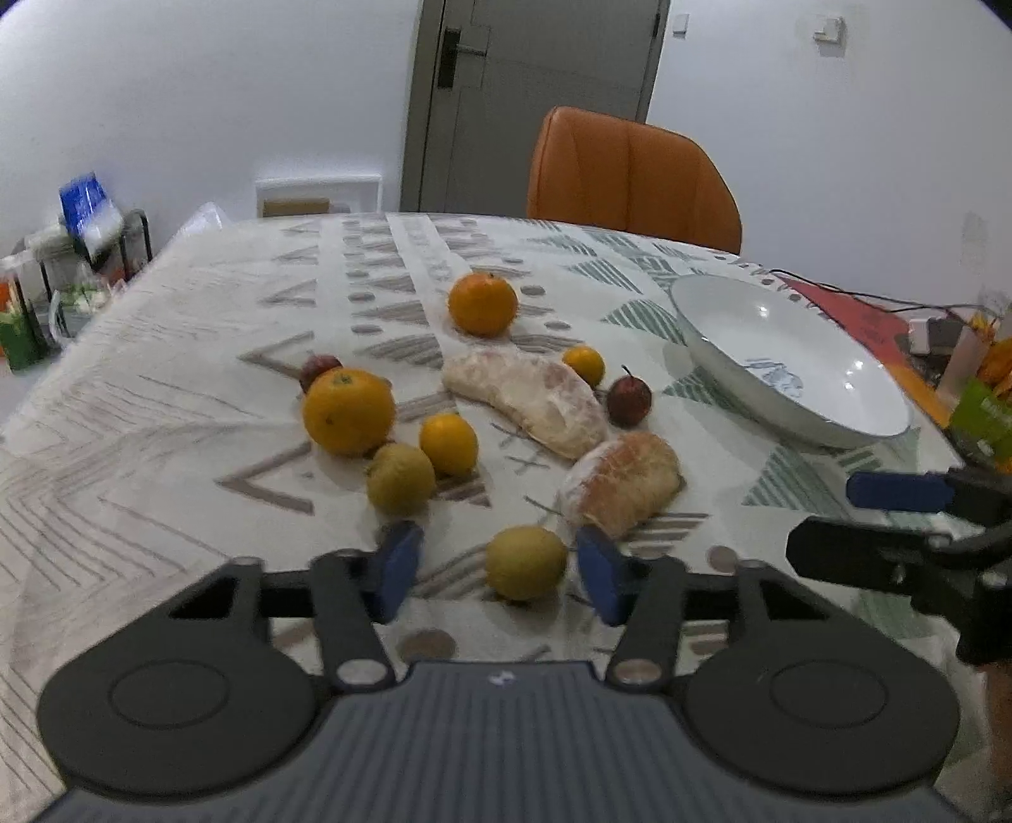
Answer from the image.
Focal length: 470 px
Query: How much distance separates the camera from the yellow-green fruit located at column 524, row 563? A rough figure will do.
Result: 6 in
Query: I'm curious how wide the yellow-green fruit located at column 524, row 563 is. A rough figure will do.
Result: 1 in
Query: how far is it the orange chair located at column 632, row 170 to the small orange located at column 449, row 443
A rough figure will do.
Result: 32 in
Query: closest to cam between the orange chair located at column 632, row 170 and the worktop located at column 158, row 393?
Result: The worktop
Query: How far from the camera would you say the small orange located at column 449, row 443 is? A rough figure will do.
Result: 7 in
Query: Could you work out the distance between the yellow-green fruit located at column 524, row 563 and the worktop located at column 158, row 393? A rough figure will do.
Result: 8 in
